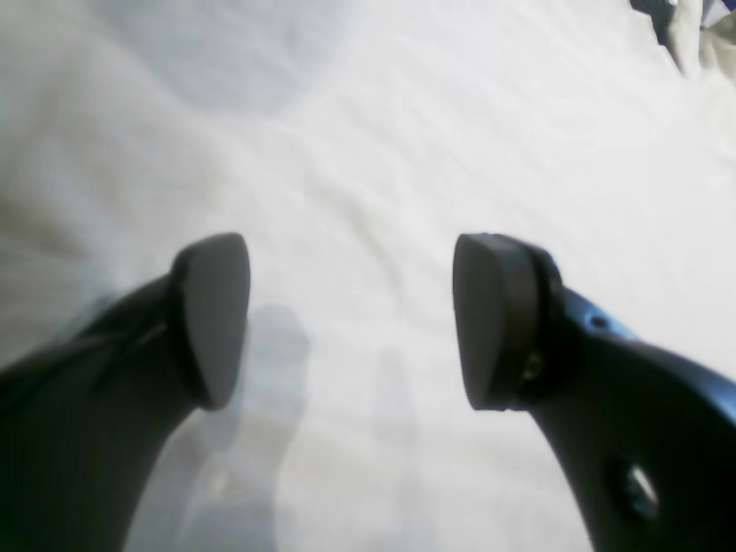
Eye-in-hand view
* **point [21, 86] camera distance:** 6 inches
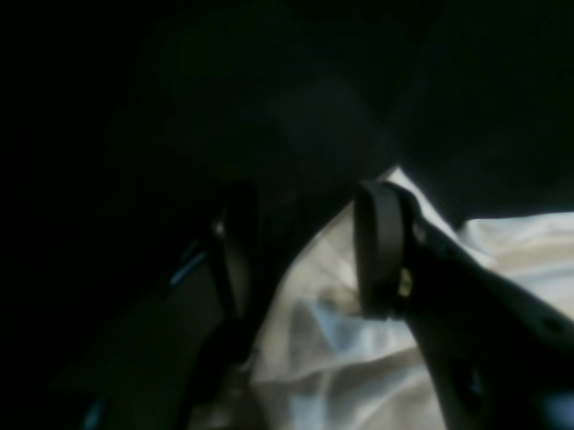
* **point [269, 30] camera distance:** 6 inches
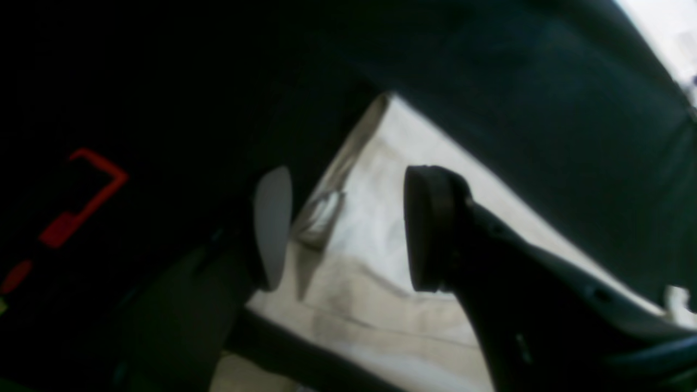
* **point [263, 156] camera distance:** 8 inches
